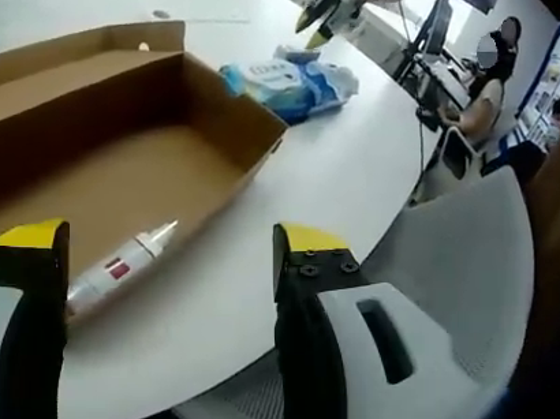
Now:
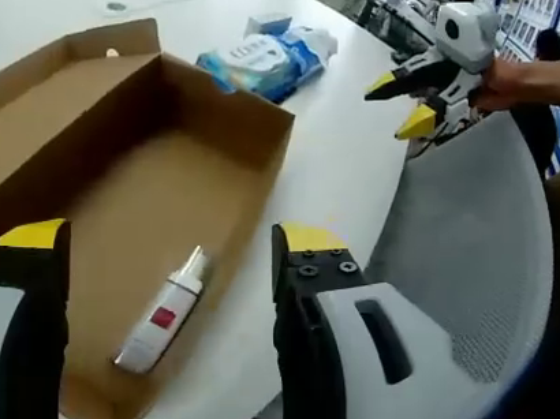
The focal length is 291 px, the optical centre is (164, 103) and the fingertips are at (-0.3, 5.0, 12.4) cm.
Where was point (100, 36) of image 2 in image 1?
[136, 30]
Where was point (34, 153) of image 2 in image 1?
[53, 100]
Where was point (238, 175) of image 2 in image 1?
[227, 171]
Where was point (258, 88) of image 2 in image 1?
[268, 103]
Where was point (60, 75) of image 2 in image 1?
[94, 58]
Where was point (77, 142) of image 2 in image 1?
[91, 105]
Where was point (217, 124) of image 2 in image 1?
[219, 125]
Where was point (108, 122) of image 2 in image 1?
[123, 98]
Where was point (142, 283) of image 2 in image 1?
[108, 236]
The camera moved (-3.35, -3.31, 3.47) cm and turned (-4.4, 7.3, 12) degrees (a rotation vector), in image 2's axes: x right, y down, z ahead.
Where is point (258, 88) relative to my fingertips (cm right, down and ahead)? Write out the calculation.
In image 1: (268, 103)
Lens distortion: small
With the camera's turn undone = (268, 103) rotated by (4.4, -7.3, -12) degrees = (224, 64)
Disparity in x = 224 − 258 = -34 px
Pixels from centre = 224 − 164 = 60 px
Depth = (focal length × move right − pixels from centre × move ahead) ÷ disparity = (291 × (-3.35) − 60 × 3.47) ÷ (-34) = (-974.85 − 208.2) ÷ (-34) = -1183.05 ÷ (-34) = 34.8 cm
Right of the camera ≈ 11.7 cm
Down from the camera ≈ -2.0 cm
Offset = (right, down, depth) − fingertips = (11.7, -2.0, 34.8) − (-0.3, 5.0, 12.4) = (12.0, -7.0, 22.4) cm
Between the fingers? no
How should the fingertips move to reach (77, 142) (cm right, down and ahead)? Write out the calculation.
In image 1: (91, 105)
Lens distortion: small
With the camera's turn undone = (91, 105) rotated by (4.4, -7.3, -12) degrees = (50, 102)
Disparity in y = 102 − 142 = -40 px
Pixels from centre = 102 − 103 = -1 px
Depth = (focal length × move down − pixels from centre × move ahead) ÷ disparity = (291 × (-3.31) − (-1) × 3.47) ÷ (-40) = (-963.21 − (-3.47)) ÷ (-40) = -959.74 ÷ (-40) = 24.0 cm
Right of the camera ≈ -7.5 cm
Down from the camera ≈ 3.3 cm
Offset = (right, down, depth) − fingertips = (-7.5, 3.3, 24.0) − (-0.3, 5.0, 12.4) = (-7.2, -1.7, 11.6) cm
Between the fingers? no
